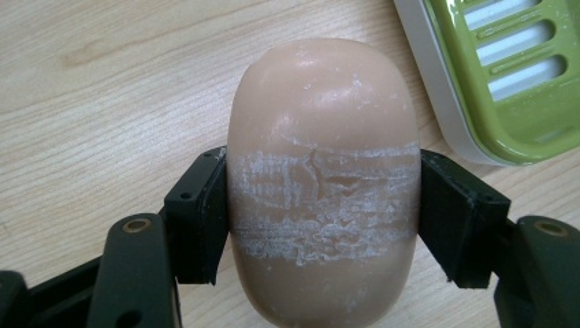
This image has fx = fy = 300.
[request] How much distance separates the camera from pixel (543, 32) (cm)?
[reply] 13.5 cm.
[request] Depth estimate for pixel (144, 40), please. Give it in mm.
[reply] The depth is 134 mm.
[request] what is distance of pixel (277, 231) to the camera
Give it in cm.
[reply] Depth: 7.1 cm.
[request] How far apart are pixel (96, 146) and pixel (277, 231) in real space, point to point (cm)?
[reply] ~10.9 cm
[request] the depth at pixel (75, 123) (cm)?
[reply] Somewhere near 13.4 cm.
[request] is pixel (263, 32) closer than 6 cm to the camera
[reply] No
